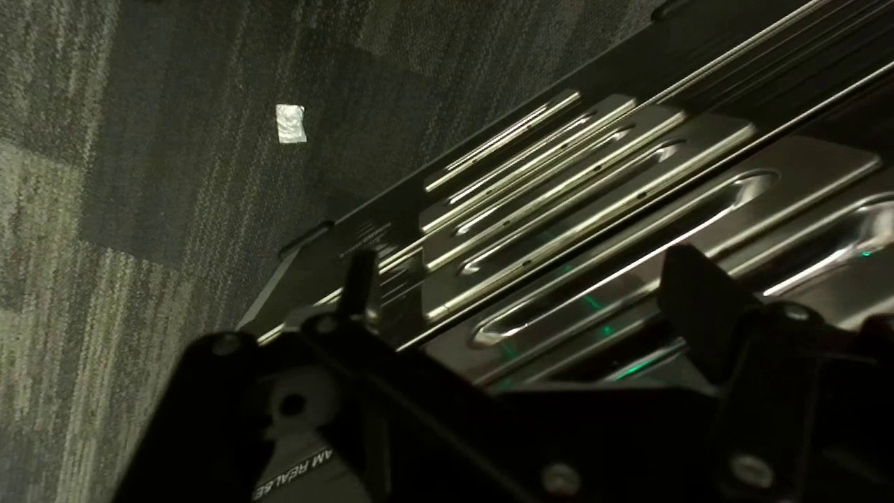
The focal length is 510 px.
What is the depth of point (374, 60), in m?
0.91
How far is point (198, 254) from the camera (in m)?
1.01
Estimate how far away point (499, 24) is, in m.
0.90
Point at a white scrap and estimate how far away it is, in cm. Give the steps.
Location: (291, 124)
Edge pixels: (289, 104), (292, 143)
Span in the image = √((292 - 289)² + (143 - 104)²) = 39 px
Physical span ≈ 7.0 cm
Depth = focal length × physical span / span in the image = 510 × 7.0 / 39 = 91.5 cm
